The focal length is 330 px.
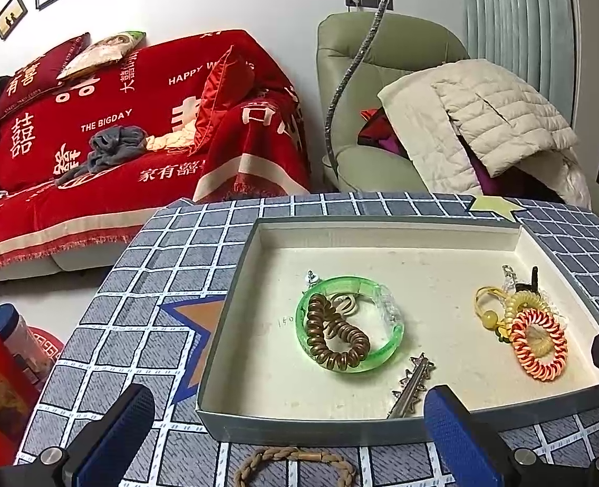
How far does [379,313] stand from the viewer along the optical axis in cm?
23.9

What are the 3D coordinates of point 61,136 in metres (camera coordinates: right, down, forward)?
(-1.242, -0.627, 1.330)

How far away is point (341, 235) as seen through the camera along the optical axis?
12.59 inches

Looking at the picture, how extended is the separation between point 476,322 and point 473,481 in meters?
0.192

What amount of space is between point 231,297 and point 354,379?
10.1cm

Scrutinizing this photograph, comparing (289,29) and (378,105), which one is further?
(289,29)

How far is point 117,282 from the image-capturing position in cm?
29.0

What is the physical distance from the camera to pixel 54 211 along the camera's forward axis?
0.959 metres

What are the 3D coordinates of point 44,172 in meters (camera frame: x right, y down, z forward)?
(-1.363, -0.452, 1.342)

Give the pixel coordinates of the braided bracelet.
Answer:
(295, 484)

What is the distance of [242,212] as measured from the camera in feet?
1.344

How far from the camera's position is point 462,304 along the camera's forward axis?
242 millimetres

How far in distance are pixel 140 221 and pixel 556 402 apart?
107.3 cm

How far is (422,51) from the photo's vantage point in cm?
113.4

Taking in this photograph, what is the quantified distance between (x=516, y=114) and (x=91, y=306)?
818 millimetres

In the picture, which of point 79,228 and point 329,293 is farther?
point 79,228

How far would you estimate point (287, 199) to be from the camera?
1.418ft

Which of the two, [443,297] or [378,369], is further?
[443,297]
